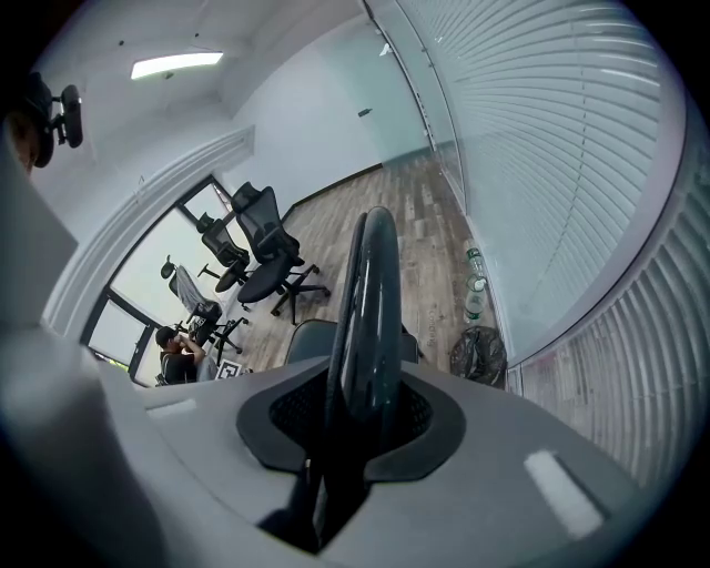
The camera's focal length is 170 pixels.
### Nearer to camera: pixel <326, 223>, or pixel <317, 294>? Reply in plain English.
Of the two, pixel <326, 223> and pixel <317, 294>, the one nearest the camera is pixel <317, 294>.

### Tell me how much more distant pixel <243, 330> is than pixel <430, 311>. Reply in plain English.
With pixel <430, 311> set to zero depth, pixel <243, 330> sits at 0.7 m.

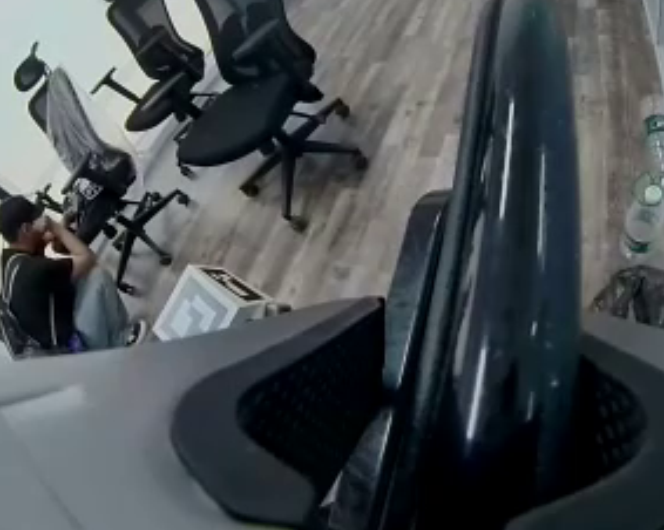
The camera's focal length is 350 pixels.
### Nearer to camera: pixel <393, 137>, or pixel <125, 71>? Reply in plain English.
Of the two, pixel <393, 137> and pixel <125, 71>, the one nearest the camera is pixel <393, 137>.

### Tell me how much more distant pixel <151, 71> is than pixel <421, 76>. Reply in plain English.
With pixel <421, 76> set to zero depth, pixel <151, 71> sits at 0.4 m.

